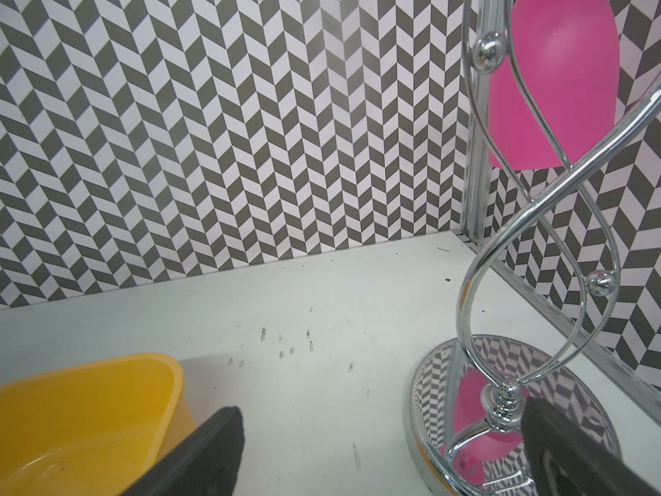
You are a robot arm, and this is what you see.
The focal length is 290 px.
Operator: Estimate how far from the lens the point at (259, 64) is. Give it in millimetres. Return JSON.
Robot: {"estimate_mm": 358}
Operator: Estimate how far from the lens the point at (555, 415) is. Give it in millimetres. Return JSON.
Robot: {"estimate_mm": 72}
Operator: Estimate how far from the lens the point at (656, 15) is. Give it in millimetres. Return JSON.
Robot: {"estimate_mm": 210}
